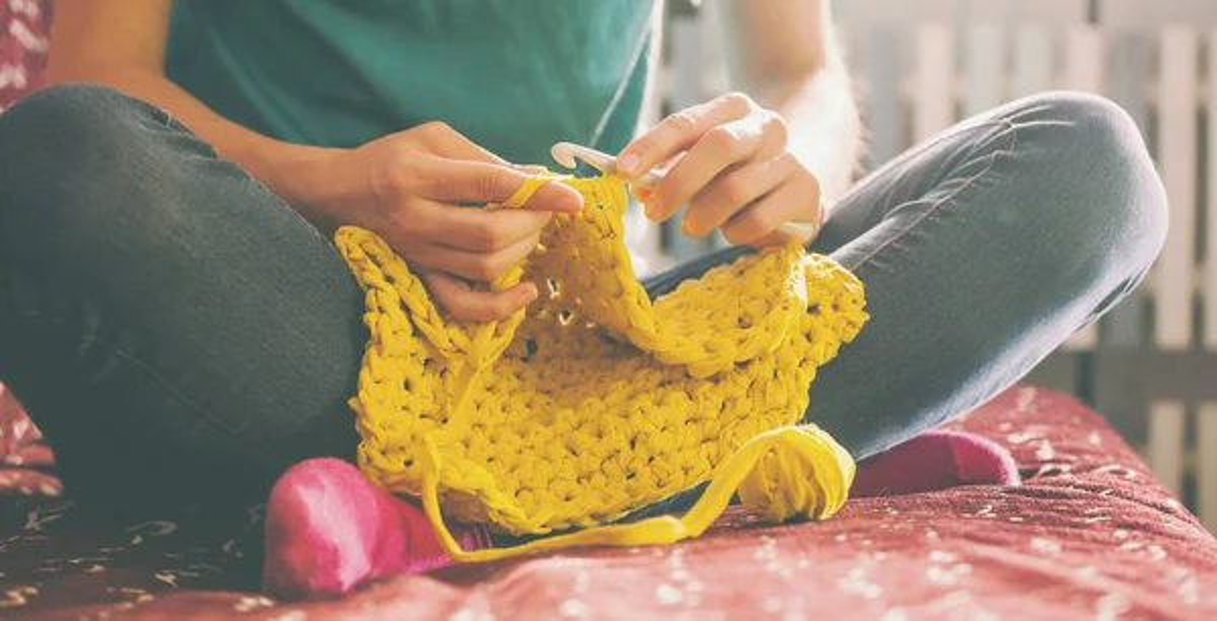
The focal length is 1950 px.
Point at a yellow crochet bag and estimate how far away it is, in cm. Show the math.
Position in the image: (605, 386)
Edge pixels: (353, 398), (852, 337)
Span in the image = √((852 − 353)² + (398 − 337)²) = 503 px
Real span ≈ 31.7 cm
Distance = focal length × real span ÷ span in the image = 1950 × 31.7 ÷ 503 = 122.9 cm
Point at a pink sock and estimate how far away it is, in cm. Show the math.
Position in the image: (345, 532)
Edge pixels: (266, 528), (489, 540)
Span in the image = √((489 − 266)² + (540 − 528)²) = 223 px
Real span ≈ 12.4 cm
Distance = focal length × real span ÷ span in the image = 1950 × 12.4 ÷ 223 = 108.4 cm
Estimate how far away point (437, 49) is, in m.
1.429
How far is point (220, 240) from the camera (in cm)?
113.0
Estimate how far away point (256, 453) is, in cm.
119.1
